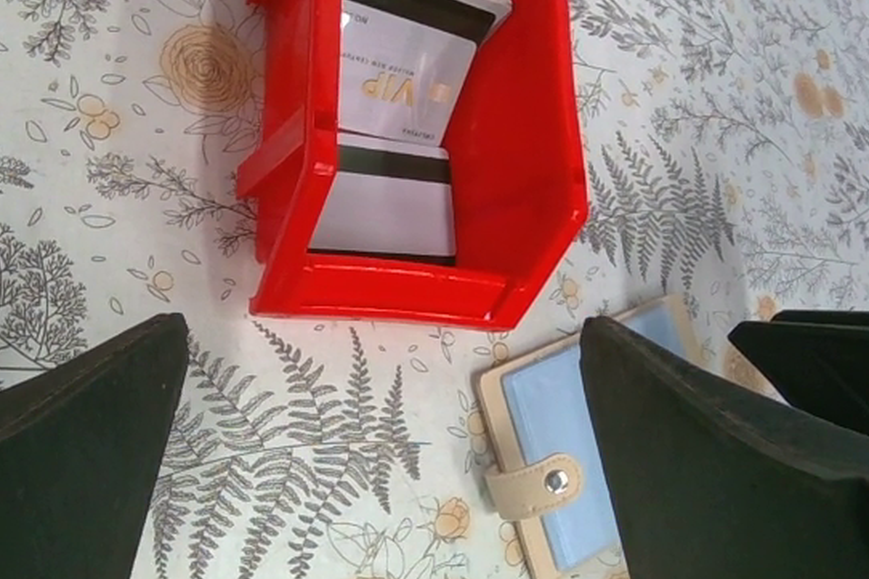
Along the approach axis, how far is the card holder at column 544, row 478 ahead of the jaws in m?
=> 0.028
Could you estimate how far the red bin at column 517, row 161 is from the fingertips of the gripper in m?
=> 0.171
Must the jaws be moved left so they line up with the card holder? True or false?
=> false
